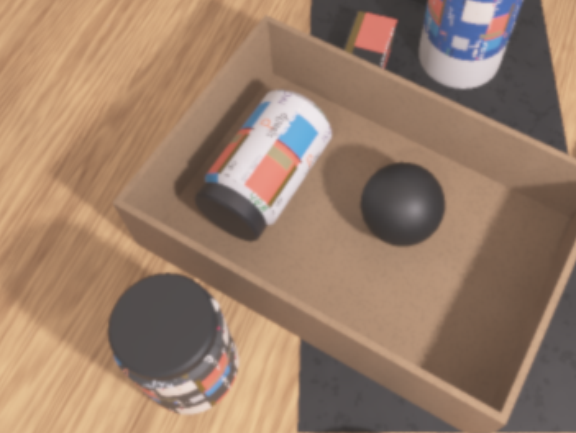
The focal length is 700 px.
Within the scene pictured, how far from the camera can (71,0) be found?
685mm

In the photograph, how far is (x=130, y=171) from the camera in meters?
0.602

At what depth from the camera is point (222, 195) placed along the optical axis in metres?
0.516

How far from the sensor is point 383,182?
51.5 centimetres

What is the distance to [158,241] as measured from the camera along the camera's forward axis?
52.6 cm

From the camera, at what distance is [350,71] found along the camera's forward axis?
1.848 feet

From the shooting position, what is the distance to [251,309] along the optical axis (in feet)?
1.777

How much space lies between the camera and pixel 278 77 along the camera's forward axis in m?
0.632

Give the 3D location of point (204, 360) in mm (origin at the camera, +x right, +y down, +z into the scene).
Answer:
(-49, 85, 430)

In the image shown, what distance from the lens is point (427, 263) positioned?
0.551 meters
